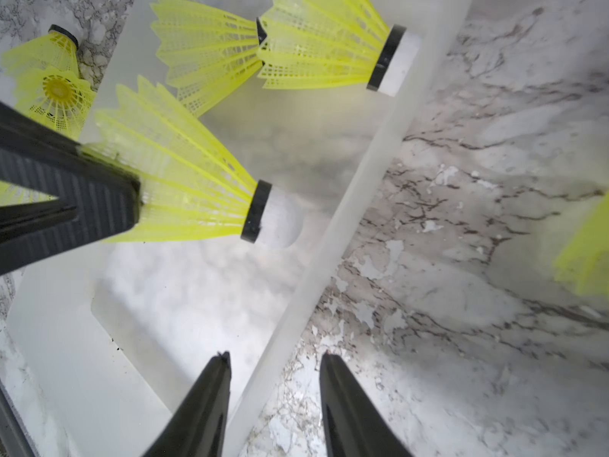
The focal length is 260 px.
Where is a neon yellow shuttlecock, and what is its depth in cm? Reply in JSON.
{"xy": [209, 46], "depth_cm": 14.3}
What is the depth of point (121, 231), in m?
0.076
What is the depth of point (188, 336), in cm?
17.7
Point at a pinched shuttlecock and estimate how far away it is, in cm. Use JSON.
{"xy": [330, 45], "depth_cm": 11.8}
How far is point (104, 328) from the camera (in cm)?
21.1
